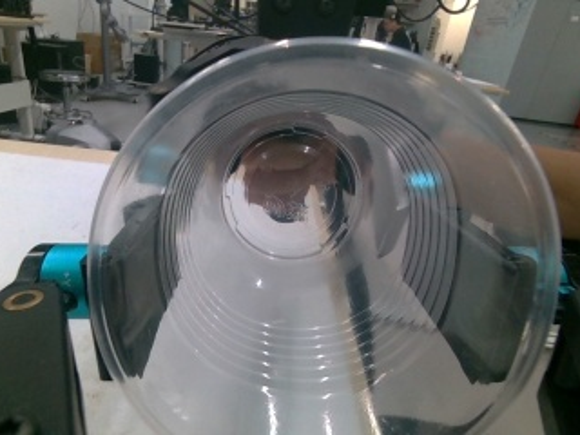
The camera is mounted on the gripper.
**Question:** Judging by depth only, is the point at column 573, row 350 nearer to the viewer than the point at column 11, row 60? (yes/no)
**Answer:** Yes.

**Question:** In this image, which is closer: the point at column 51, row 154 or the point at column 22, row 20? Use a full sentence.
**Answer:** Looking at the point at column 51, row 154 and the point at column 22, row 20, what sits nearer the lens is the point at column 51, row 154.

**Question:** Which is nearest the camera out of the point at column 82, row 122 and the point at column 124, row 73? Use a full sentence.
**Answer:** From the camera's viewpoint, the closer of the point at column 82, row 122 and the point at column 124, row 73 is the point at column 82, row 122.

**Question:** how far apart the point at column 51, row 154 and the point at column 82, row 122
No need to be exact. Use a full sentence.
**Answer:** The vector from the point at column 51, row 154 to the point at column 82, row 122 has a length of 2.6 m.

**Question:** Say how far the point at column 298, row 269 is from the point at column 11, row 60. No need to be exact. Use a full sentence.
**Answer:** A straight line from the point at column 298, row 269 to the point at column 11, row 60 would be 3.0 m long.

